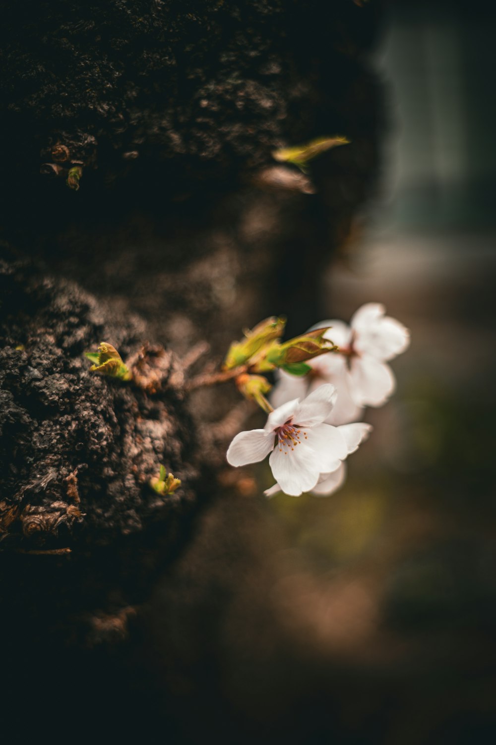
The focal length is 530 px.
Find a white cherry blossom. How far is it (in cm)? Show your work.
Pixel: (353, 364)
Endpoints: (274, 404), (401, 323)
Apparent size = √((401 - 274)² + (404 - 323)²) = 151 px
Real size ≈ 3.7 cm
Depth = focal length · real size / apparent size = 530 · 3.7 / 151 = 13.0 cm
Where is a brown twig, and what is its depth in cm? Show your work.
Pixel: (214, 377)
Endpoints: (184, 386), (247, 368)
Apparent size = √((247 - 184)² + (386 - 368)²) = 66 px
Real size ≈ 1.6 cm
Depth = focal length · real size / apparent size = 530 · 1.6 / 66 = 12.8 cm
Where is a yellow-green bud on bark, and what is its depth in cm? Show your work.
Pixel: (307, 150)
Endpoints: (275, 159), (347, 139)
Apparent size = √((347 - 275)² + (159 - 139)²) = 75 px
Real size ≈ 1.9 cm
Depth = focal length · real size / apparent size = 530 · 1.9 / 75 = 13.4 cm
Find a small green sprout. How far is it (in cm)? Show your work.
Pixel: (294, 353)
Endpoints: (251, 368), (331, 341)
Apparent size = √((331 - 251)² + (368 - 341)²) = 84 px
Real size ≈ 1.8 cm
Depth = focal length · real size / apparent size = 530 · 1.8 / 84 = 11.4 cm
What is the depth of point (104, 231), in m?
0.133
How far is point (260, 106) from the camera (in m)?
0.129
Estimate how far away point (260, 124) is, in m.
0.131
